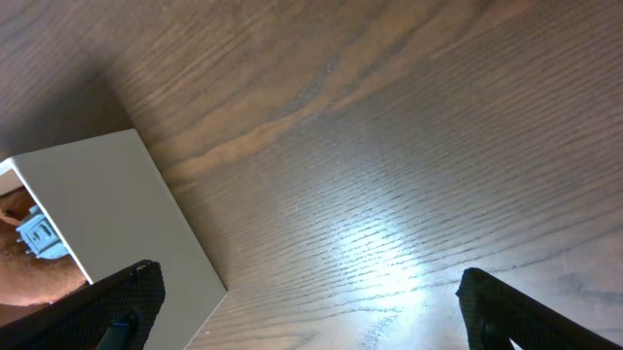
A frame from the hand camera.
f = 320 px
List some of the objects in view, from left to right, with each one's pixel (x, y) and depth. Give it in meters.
- brown plush toy: [25, 279]; 0.272 m
- white box: [105, 196]; 0.236 m

